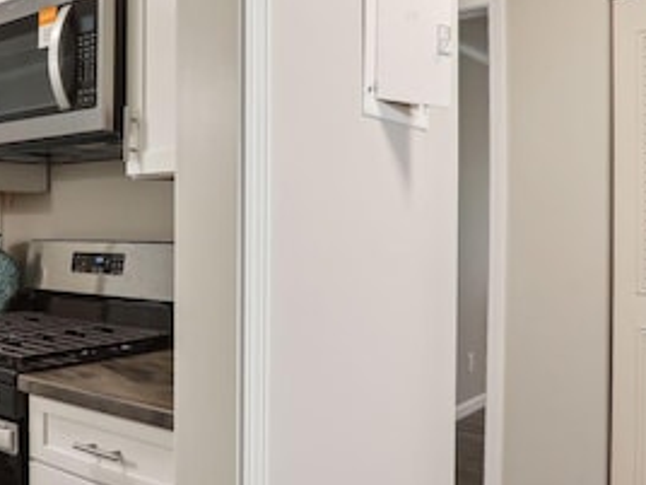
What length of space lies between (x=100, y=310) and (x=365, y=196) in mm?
1315

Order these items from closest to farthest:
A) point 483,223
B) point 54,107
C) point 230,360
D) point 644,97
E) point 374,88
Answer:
1. point 230,360
2. point 374,88
3. point 54,107
4. point 644,97
5. point 483,223

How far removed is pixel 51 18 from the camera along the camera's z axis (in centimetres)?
196

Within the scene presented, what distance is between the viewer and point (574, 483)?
2743mm

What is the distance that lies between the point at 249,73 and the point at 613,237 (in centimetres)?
185

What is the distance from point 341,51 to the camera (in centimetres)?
142

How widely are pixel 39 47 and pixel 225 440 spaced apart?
4.34ft

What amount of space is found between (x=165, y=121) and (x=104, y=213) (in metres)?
0.81

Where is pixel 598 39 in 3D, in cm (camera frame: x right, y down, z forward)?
(91, -69, 266)

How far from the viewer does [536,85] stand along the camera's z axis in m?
2.77

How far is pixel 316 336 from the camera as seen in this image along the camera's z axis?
1.37 meters

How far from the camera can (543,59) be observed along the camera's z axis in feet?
9.05

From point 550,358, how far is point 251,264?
1831mm

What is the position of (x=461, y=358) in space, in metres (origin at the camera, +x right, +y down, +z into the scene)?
(0.89, 0.77, 5.13)

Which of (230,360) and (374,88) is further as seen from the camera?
(374,88)

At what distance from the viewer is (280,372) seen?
1269mm

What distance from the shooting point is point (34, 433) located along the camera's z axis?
169 centimetres

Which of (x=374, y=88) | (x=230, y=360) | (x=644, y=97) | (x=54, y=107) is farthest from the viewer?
(x=644, y=97)

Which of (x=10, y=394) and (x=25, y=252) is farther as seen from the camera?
(x=25, y=252)

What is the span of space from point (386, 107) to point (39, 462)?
1129mm

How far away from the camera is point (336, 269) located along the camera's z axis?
4.68 ft

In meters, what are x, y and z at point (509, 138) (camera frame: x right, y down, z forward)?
(0.66, -0.38, 2.81)
